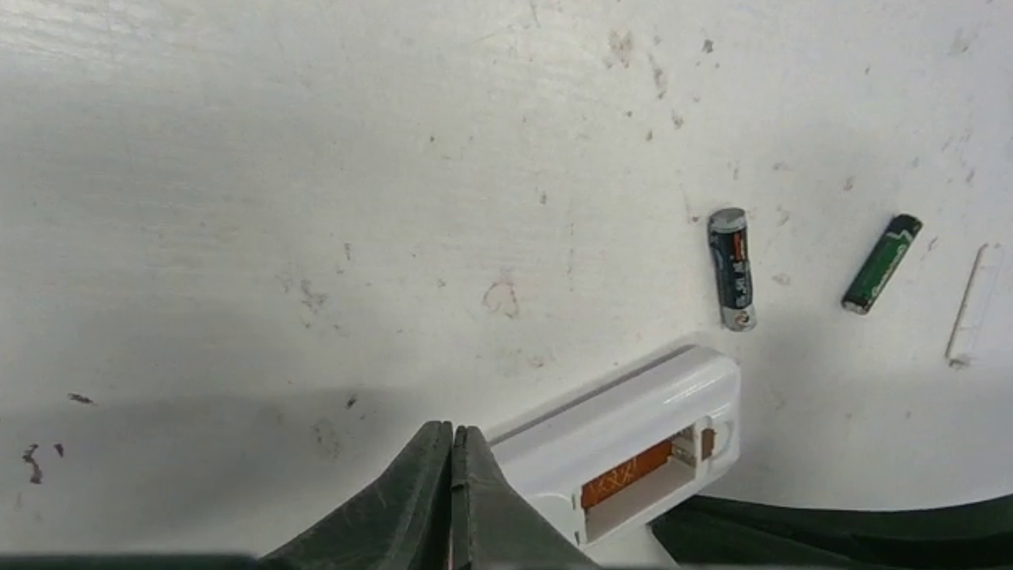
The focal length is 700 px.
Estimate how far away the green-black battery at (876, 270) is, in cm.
28.1
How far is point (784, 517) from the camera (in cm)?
22.9
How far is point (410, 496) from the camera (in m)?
0.100
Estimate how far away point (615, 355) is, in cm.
22.0
